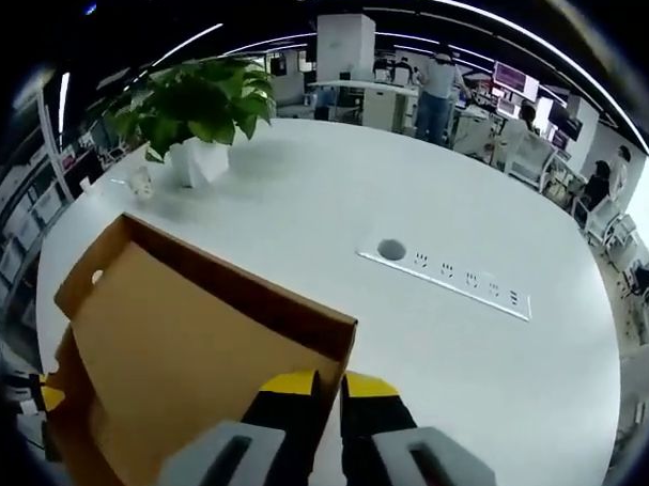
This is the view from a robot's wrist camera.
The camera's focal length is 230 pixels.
Prompt: What distance is the lid at 190,342 from the camera at in centimeters?
Response: Roughly 12.4 cm.

Prompt: Check whether the distance from the camera to the socket strip at 446,276 exceeds 69 cm. Return a boolean.
Response: False

Prompt: Depth reading at the potted plant at 196,107 in centimeters?
Response: Estimated at 32.4 cm.

